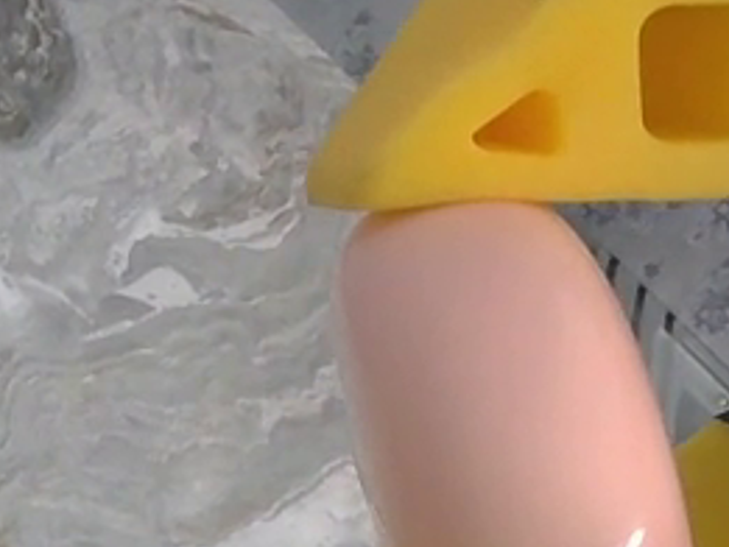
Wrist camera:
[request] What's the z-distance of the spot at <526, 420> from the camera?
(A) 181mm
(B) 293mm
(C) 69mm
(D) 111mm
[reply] C
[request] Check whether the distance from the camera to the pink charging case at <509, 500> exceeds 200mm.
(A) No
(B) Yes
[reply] A
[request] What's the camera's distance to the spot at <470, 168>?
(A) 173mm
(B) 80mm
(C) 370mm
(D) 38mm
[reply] B
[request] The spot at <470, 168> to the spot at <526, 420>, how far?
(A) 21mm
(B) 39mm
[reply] A
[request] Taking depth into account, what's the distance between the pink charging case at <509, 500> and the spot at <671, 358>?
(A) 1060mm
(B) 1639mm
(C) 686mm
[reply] C
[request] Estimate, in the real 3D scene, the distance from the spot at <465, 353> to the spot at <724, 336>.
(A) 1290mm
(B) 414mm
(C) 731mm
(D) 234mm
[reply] C
